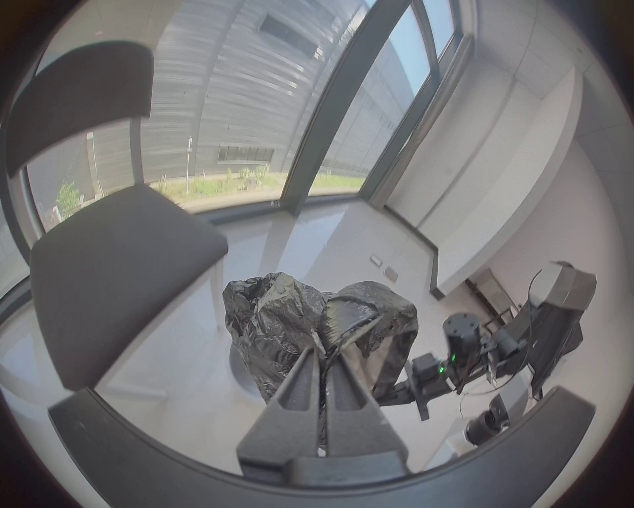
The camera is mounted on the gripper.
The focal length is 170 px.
Relative to the camera, the spot at 351,275 sits at a depth of 44 inches.
Seen from the camera, the spot at 403,284 lies at a depth of 51 inches.
The spot at 367,211 appears at a camera distance of 84 inches.
Looking at the spot at 382,182 and the spot at 182,364, the one further back is the spot at 382,182.
The spot at 294,252 lies at roughly 40 inches from the camera.
The spot at 182,364 and the spot at 170,180 sit about 30 inches from each other.
The distance between the lens and the spot at 170,180 is 23 inches.
The spot at 367,211 and the spot at 351,275 sit about 51 inches from each other.
